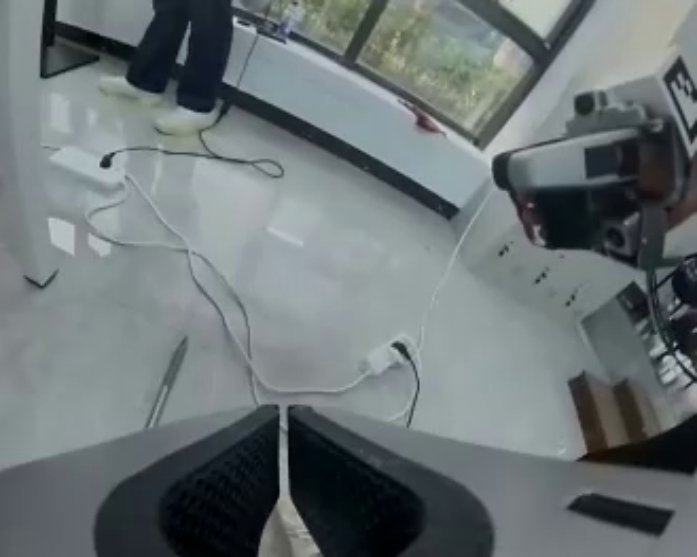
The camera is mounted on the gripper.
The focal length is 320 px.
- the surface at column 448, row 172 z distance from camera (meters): 1.69
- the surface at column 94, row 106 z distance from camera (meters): 0.83
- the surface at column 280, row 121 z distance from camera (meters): 1.47
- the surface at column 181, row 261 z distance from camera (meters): 0.69
